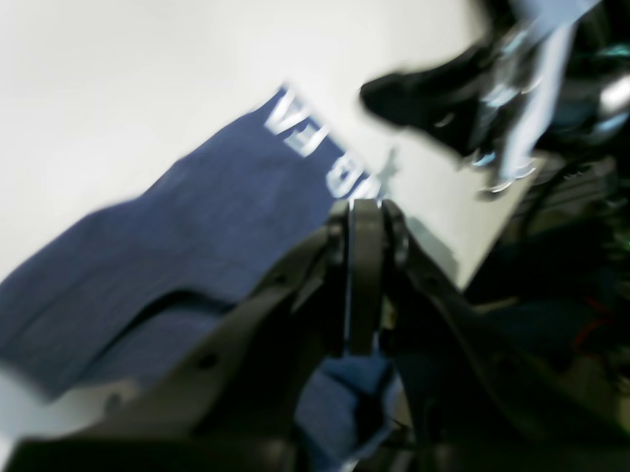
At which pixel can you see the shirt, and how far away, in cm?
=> 197,243, 23 cm
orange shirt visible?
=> No.
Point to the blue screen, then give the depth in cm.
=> Not in the image.
